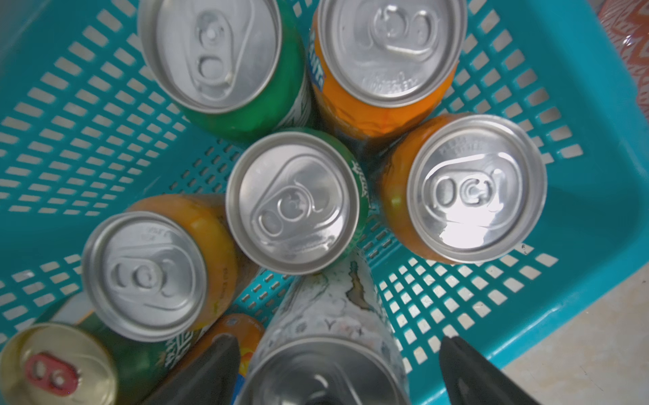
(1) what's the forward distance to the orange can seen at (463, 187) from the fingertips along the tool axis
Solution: around 1.6 centimeters
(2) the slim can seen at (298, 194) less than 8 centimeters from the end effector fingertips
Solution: yep
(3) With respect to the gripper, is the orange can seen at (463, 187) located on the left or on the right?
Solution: right
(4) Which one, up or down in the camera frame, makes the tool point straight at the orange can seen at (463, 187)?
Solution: up
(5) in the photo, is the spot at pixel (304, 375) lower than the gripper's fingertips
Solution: yep
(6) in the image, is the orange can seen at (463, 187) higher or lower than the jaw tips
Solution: higher
